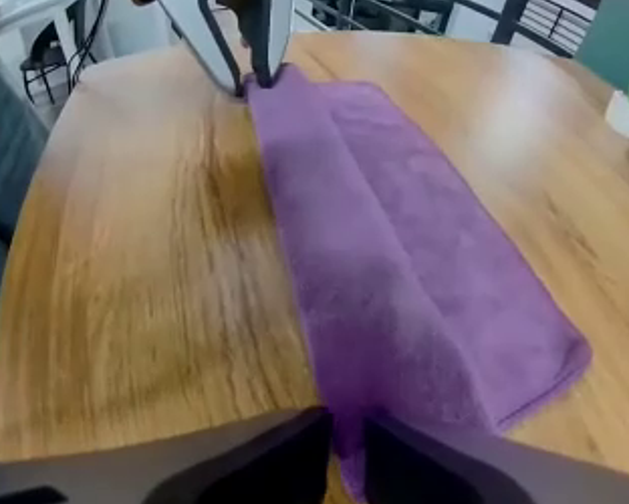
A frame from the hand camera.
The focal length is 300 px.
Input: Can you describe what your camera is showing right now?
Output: A purple cloth is partly folded over on a wooden table, with one gripper at the far end of it and my own gripper at the near end.
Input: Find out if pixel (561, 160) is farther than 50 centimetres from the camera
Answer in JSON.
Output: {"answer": false}
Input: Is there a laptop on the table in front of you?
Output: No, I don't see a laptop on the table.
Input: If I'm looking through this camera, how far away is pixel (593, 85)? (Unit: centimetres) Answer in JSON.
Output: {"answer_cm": 41.9}
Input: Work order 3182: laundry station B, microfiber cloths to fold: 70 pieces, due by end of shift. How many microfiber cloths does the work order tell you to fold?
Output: 70 pieces
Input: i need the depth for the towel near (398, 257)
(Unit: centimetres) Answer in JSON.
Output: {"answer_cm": 14.9}
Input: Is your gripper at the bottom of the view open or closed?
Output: It looks closed, or nearly closed, on the cloth.
